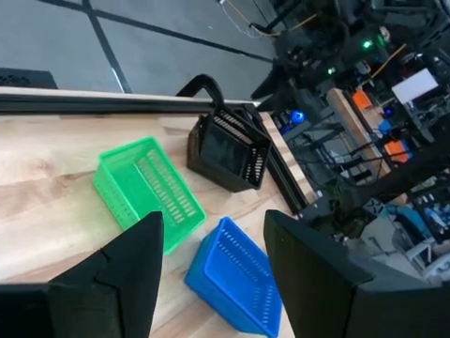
State whether the blue basket seen at x=230, y=278 appears to the right or left of the fingertips in the image.

Right

Moving the green basket seen at x=142, y=187 toward the blue basket seen at x=230, y=278: is that a move to the left or to the right in this view?

Right

Does the green basket seen at x=142, y=187 need to move down or up in the image so that it reaches the blue basket seen at x=230, y=278?

Down

